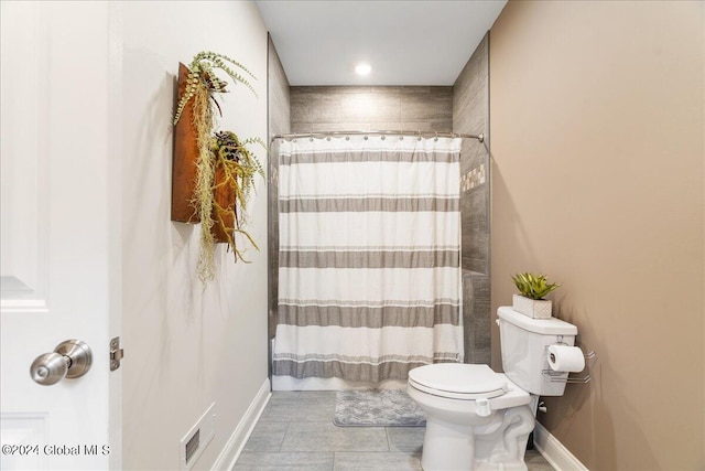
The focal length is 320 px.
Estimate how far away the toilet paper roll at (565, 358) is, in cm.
132.7
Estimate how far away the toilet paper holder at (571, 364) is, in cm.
140.8
